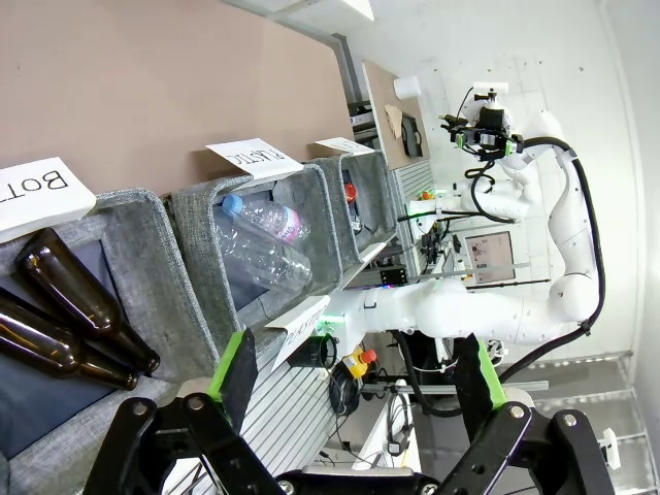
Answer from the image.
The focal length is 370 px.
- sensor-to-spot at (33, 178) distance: 245 millimeters
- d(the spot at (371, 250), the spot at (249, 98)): 415 millimeters
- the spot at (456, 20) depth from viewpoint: 2459 millimeters
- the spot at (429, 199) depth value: 2035 millimeters
